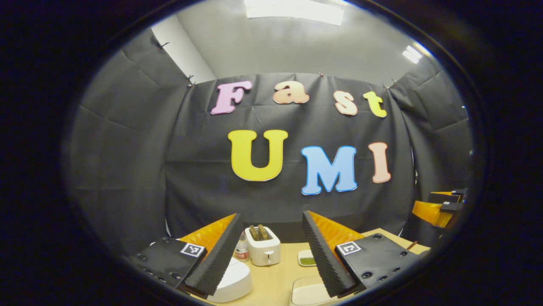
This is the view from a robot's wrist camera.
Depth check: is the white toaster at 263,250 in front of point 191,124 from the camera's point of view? yes
